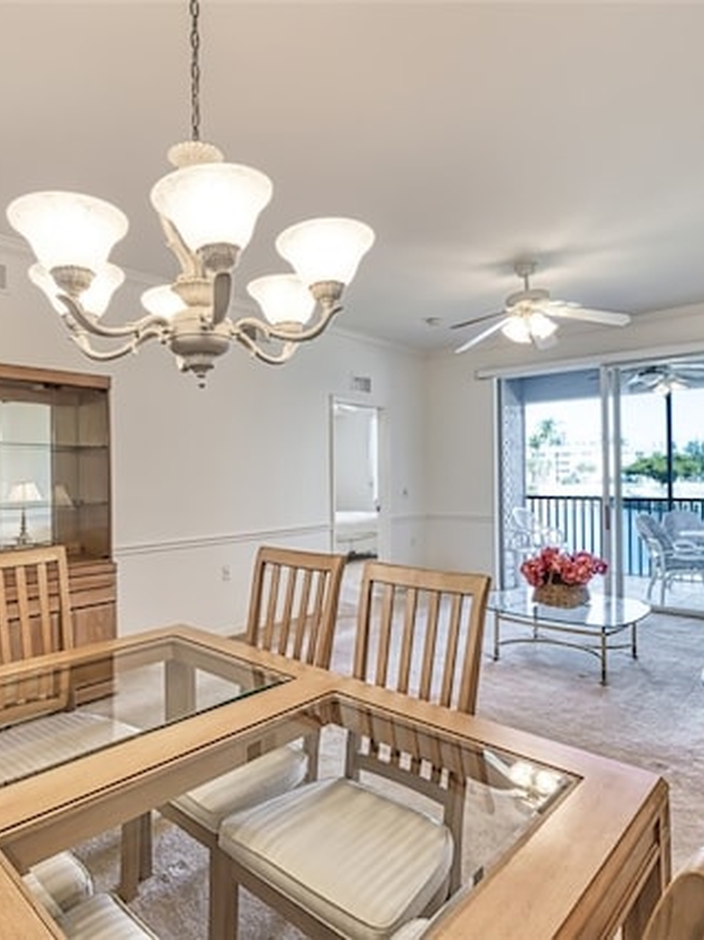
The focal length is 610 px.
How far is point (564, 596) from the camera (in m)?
3.914
